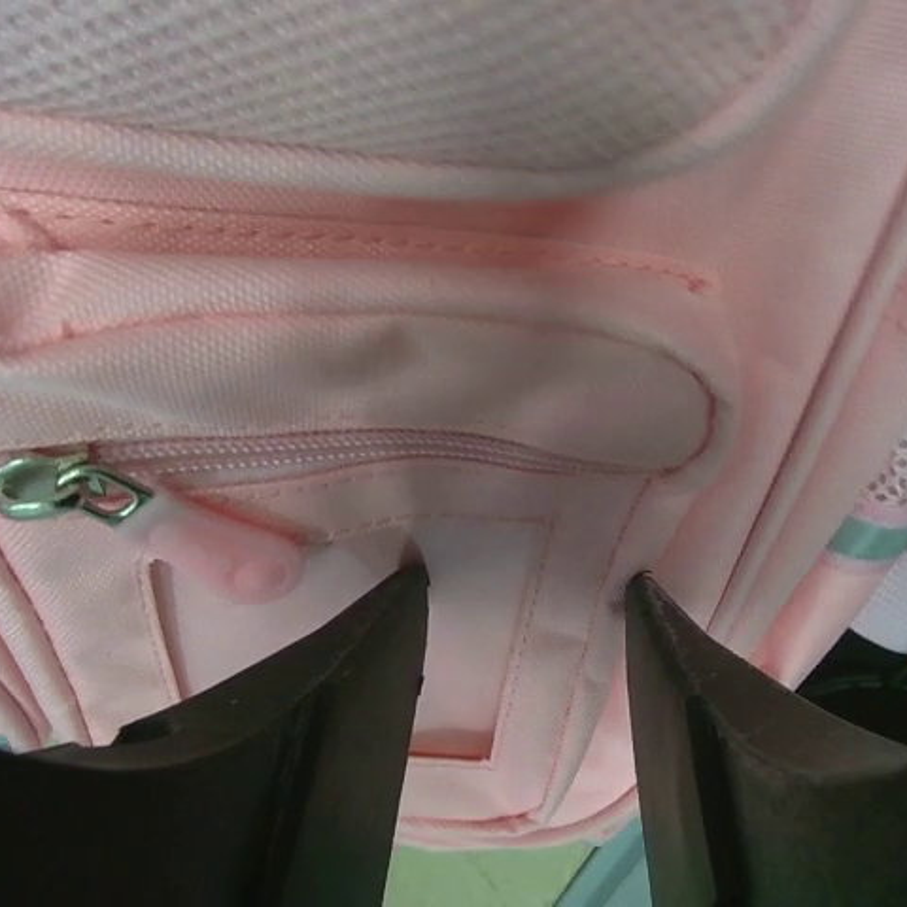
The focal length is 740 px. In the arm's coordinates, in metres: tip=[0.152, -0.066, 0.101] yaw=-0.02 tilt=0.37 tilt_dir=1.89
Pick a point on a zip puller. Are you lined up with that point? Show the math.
Zip puller: at (246, 562)
Spot straight below the gripper: (523, 581)
Offset right in the image: about -0.042 m
Offset up in the image: about 0.018 m
Image right, in the arm's axes = (cos(yaw), sin(yaw)) = (cos(-0.02), sin(-0.02)) = (1.000, -0.020)
Image up, in the arm's axes = (-sin(yaw), cos(yaw)) = (0.020, 1.000)
Move = offset right * image right + offset up * image up = -0.042 * (1.000, -0.020) + 0.018 * (0.020, 1.000) = (-0.042, 0.019) m
Goal = tip + move = (0.152, -0.066) + (-0.042, 0.019) = (0.110, -0.047) m
Distance to move = sqrt((-0.042)^2 + 0.019^2) = 0.046 m
Lined up (within 0.02 m)? 0.046 >= 0.02, so no
